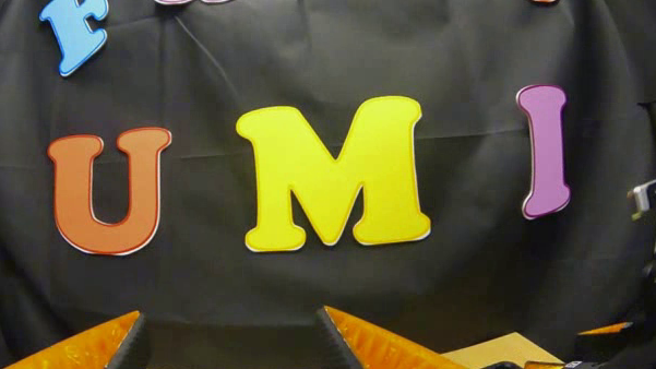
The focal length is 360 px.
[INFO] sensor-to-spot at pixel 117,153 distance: 62.0cm
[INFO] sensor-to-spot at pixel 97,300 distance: 58.8cm
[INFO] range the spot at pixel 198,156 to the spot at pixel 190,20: 36.0cm
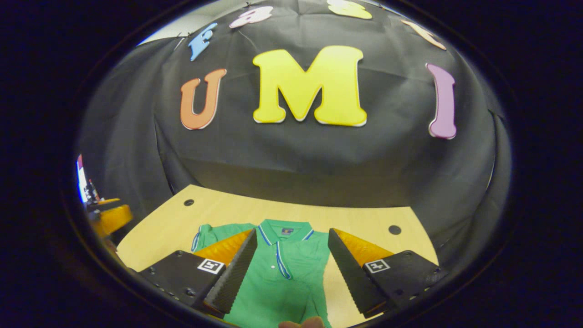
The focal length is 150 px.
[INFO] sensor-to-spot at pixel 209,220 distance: 44.4cm
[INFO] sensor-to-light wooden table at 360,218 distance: 47.1cm
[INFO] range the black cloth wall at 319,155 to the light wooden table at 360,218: 31.3cm
